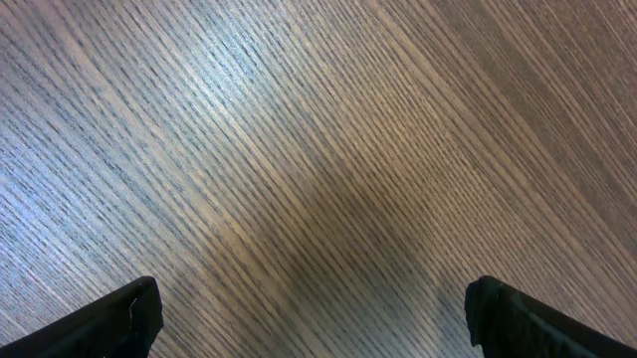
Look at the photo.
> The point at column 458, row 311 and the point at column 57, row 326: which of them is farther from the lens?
The point at column 458, row 311
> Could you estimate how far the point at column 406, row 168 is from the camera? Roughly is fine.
12 centimeters
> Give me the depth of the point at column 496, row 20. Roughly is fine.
13 centimeters
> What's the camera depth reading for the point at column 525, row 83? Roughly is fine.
13 centimeters
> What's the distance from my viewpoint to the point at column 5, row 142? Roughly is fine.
11 centimeters
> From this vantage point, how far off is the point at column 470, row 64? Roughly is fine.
12 centimeters
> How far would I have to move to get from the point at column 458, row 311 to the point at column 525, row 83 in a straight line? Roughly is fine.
10 centimeters
